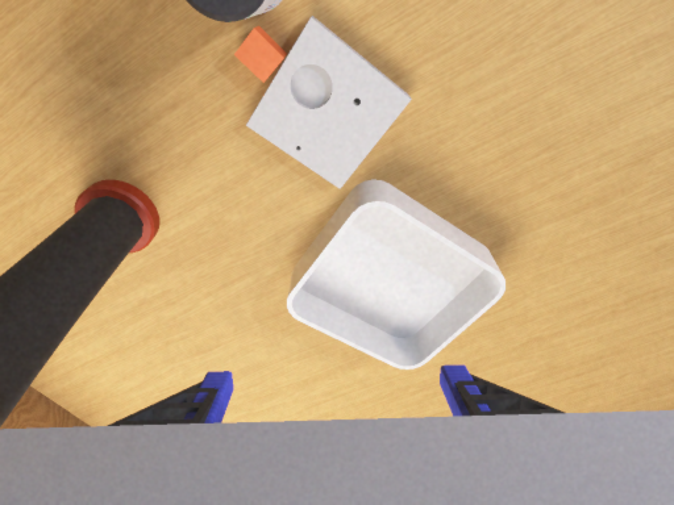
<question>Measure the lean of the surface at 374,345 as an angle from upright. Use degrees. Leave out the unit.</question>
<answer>1</answer>
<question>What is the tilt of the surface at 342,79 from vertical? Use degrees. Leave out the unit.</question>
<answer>90</answer>
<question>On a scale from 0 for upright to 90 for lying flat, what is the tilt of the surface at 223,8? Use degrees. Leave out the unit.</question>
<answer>88</answer>
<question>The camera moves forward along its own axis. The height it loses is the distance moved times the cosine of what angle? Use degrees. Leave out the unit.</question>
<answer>33</answer>
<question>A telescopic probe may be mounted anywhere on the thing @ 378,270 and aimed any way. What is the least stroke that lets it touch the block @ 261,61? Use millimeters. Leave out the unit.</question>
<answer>147</answer>
